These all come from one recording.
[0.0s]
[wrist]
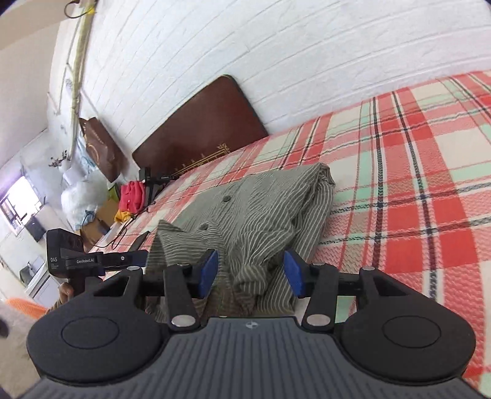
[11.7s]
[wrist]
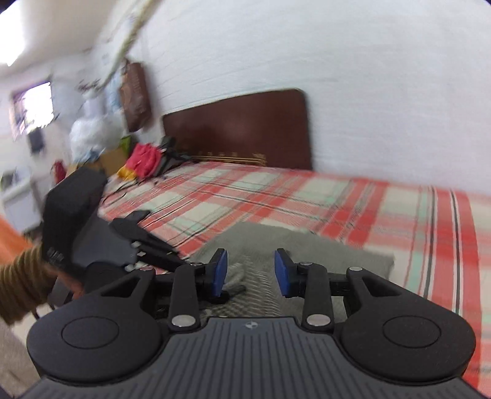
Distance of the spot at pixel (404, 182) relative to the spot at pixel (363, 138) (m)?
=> Roughly 0.16 m.
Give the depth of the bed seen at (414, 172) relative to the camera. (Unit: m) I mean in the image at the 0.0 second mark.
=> Roughly 0.21 m.
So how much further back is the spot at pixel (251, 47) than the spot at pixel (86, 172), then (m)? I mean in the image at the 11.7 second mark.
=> Roughly 0.43 m.
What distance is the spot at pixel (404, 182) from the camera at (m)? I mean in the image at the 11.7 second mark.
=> Roughly 0.49 m.
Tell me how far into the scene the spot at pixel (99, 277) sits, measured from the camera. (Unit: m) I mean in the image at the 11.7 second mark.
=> Roughly 0.15 m.
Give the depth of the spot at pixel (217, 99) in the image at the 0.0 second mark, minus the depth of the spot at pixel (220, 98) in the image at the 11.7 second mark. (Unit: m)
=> -0.10 m.
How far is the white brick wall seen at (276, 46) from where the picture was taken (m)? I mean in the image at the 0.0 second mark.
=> Roughly 0.50 m.
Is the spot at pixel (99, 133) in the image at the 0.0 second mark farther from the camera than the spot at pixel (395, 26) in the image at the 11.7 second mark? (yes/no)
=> Yes.
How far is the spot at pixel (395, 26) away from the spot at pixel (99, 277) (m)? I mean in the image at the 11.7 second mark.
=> Roughly 0.66 m.
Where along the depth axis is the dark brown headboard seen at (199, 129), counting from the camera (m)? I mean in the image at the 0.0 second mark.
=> Roughly 0.80 m.
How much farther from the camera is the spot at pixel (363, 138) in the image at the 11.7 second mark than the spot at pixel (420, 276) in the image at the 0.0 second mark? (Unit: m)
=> 0.40 m.
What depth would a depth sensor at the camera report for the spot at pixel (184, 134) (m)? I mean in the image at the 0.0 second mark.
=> Roughly 0.85 m.
